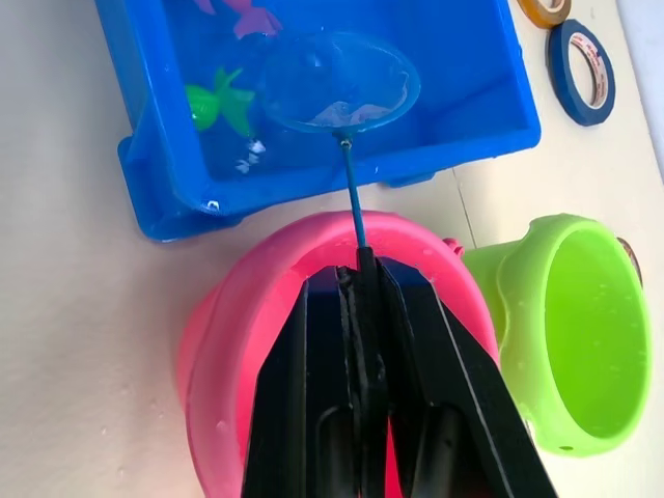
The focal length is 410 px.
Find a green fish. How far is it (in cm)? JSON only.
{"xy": [231, 103], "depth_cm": 19.9}
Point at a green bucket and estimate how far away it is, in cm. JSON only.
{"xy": [584, 341], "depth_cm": 23.4}
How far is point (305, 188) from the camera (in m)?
0.142
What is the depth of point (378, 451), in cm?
6.4
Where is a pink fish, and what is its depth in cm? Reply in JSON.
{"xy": [256, 20], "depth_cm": 21.0}
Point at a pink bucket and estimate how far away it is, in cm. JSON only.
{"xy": [231, 332], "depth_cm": 11.2}
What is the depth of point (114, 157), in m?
0.177
